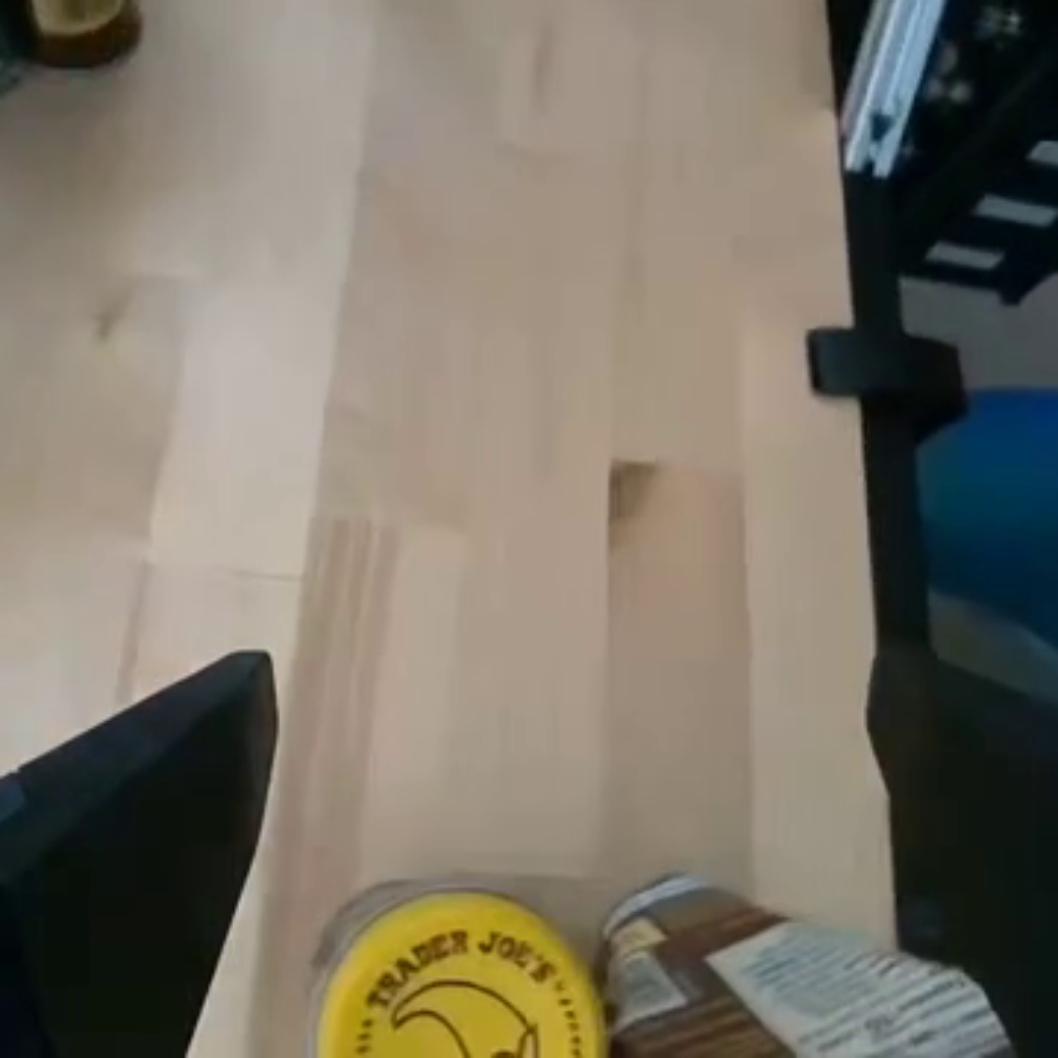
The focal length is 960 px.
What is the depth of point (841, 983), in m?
0.199
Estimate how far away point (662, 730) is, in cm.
28.7
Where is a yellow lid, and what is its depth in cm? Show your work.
Position in the image: (456, 980)
Opposite edges: (330, 974), (586, 974)
Apparent size = 586 - 330 = 256 px
Actual size ≈ 4.3 cm
Depth = focal length × actual size / apparent size = 960 × 4.3 / 256 = 16.1 cm
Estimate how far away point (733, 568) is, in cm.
30.9
